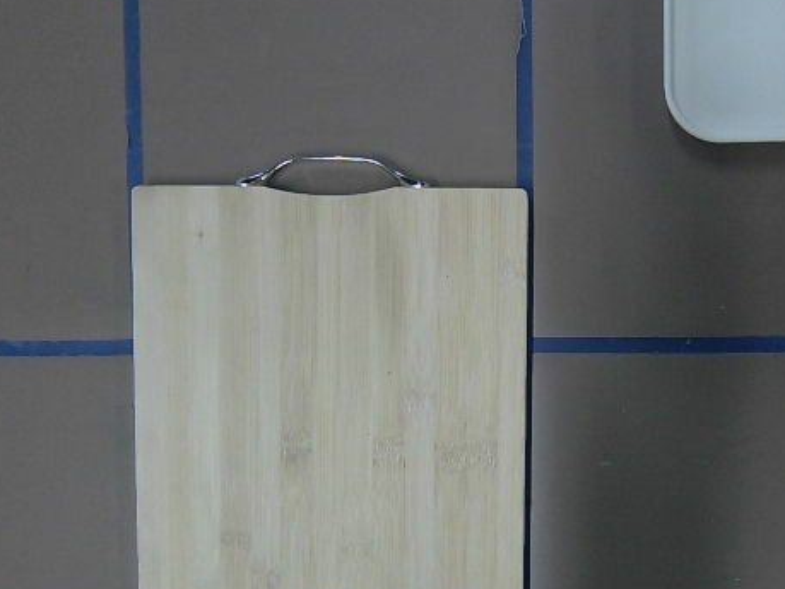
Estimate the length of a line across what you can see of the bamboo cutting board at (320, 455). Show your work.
Real size ≈ 24.3 cm
Edges: (136, 454), (524, 457)
Apparent size = √((524 - 136)² + (457 - 454)²) = 388 px
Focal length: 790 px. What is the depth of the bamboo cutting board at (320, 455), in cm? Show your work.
Distance = focal length · real size / apparent size = 790 · 24.3 / 388 = 49.5 cm
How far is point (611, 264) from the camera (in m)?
0.49
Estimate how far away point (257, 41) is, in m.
0.48
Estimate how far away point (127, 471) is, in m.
0.51
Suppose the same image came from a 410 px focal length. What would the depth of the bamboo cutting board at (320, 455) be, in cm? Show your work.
Distance = focal length · real size / apparent size = 410 · 24.3 / 388 = 25.7 cm
